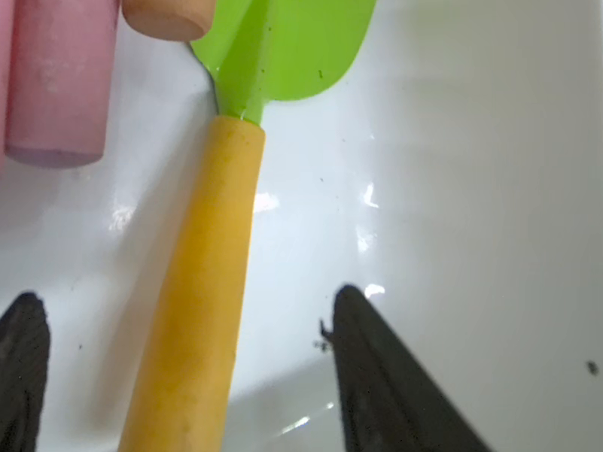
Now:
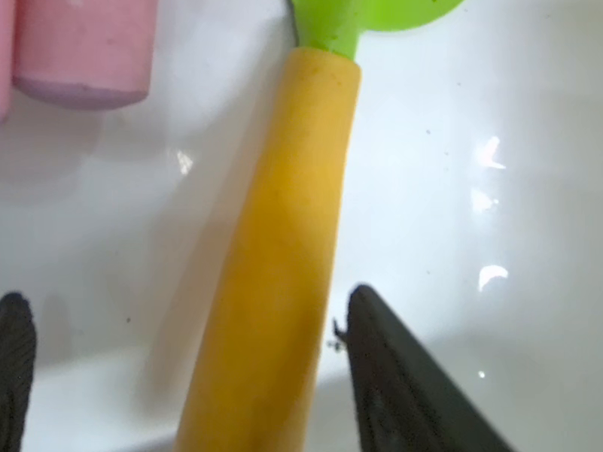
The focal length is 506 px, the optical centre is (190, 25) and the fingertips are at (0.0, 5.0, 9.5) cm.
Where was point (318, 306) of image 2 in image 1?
[235, 321]
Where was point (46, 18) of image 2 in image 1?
[29, 101]
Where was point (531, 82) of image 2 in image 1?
[394, 138]
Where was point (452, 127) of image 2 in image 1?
[339, 175]
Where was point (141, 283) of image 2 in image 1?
[91, 313]
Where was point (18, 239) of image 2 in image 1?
out of view
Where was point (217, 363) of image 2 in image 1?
[155, 369]
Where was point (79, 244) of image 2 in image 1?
[41, 281]
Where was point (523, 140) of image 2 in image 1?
[390, 184]
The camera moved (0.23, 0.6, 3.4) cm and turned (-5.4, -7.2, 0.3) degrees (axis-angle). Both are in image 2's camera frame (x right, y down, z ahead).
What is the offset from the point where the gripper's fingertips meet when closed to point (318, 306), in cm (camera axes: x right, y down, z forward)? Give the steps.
Same point in image 1: (235, 321)
Lens distortion: small, but non-square pixels can throw off triangulation
Depth ≈ 10.5 cm
Right of the camera ≈ 2.7 cm
Down from the camera ≈ 5.5 cm
Offset = (right, down, depth) − fingertips = (2.7, 5.5, 10.5) − (0.0, 5.0, 9.5) = (2.7, 0.5, 1.0) cm
Would the fingertips close on that exact spot? maybe
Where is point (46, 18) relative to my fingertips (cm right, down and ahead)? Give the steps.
Same point in image 1: (29, 101)
Lens distortion: small
Corrected for the turn = (29, 101) rotated by (5.4, 7.2, -0.3) degrees = (98, 52)
Parallax in x = 98 − 46 = 52 px
Pixels from centre = 98 − 190 = -92 px
Depth = (focal length × move right − pixels from centre × move ahead) ÷ parallax = (506 × 0.23 − (-92) × 3.4) ÷ 52 = (116.38 − (-312.8)) ÷ 52 = 429.18 ÷ 52 = 8.3 cm
Right of the camera = (x − centre x) × depth ÷ focal length = (46 − 190) × 8.3 ÷ 506 = -2.4 cm
Down from the camera = (y − centre y) × depth ÷ focal length = (18 − 25) × 8.3 ÷ 506 = -0.1 cm
Offset = (right, down, depth) − fingertips = (-2.4, -0.1, 8.3) − (0.0, 5.0, 9.5) = (-2.4, -5.1, -1.2) cm
Would the fingertips close on that exact spot? no
